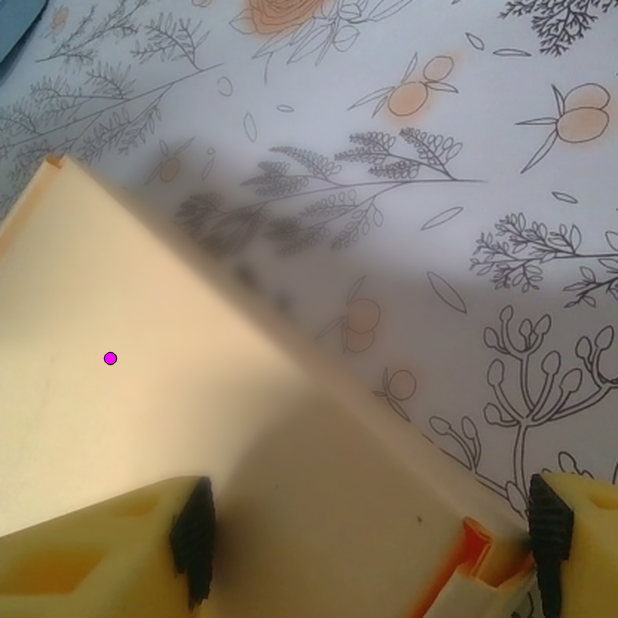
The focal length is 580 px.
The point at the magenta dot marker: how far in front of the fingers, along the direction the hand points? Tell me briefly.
35 mm or so.
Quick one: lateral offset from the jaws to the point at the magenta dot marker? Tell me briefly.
Probably 55 mm left.
